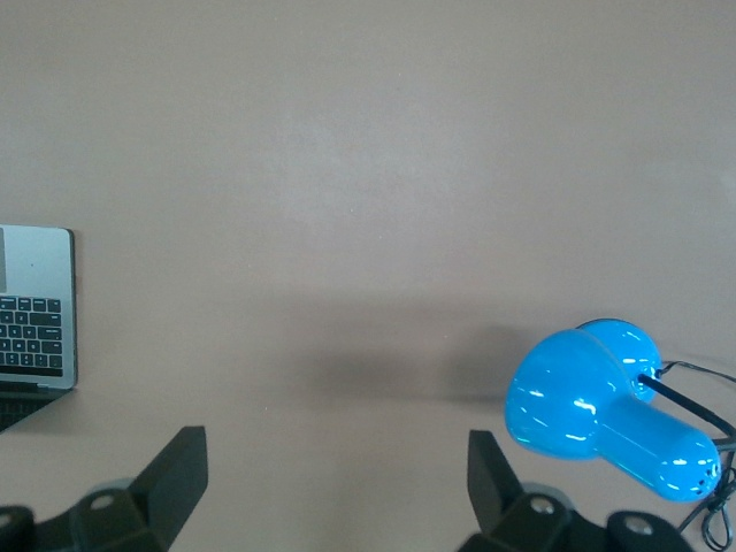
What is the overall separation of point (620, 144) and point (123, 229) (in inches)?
25.15

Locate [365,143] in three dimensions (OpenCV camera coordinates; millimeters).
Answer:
(-7, -168, 554)

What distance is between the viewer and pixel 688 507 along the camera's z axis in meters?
0.611

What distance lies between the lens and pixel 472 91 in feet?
1.791

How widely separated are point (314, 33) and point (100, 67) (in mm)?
267

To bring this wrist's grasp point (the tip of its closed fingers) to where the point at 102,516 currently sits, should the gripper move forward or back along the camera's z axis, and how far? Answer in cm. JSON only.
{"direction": "back", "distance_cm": 6.5}

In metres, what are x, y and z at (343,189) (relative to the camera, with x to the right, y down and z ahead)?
(-0.035, -0.112, 0.561)

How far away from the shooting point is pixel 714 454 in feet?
0.968

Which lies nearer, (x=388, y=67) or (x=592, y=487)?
(x=388, y=67)

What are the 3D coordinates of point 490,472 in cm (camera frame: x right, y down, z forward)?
(3.2, 5.3, 12.0)

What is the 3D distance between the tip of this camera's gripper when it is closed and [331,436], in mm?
464

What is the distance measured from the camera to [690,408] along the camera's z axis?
487 millimetres

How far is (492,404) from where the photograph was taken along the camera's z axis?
1.951ft

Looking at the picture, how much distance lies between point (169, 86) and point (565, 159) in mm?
501

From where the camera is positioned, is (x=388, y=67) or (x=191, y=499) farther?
(x=388, y=67)

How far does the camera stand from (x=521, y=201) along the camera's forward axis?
0.562 metres

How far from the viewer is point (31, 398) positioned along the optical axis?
0.558m

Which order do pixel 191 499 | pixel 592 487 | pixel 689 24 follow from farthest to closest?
pixel 592 487 → pixel 689 24 → pixel 191 499

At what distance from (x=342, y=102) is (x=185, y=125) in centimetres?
19.7

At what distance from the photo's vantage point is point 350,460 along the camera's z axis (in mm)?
603

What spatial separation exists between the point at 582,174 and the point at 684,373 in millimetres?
302

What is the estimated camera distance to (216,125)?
21.71 inches

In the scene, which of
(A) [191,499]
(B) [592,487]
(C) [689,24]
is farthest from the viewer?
(B) [592,487]

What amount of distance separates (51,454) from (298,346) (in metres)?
0.376

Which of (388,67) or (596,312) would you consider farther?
(596,312)

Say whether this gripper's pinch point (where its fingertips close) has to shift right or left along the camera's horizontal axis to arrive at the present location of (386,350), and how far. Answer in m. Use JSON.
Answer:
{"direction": "right", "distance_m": 0.032}

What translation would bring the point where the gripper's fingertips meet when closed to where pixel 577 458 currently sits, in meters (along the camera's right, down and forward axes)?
(0.177, 0.085, 0.190)
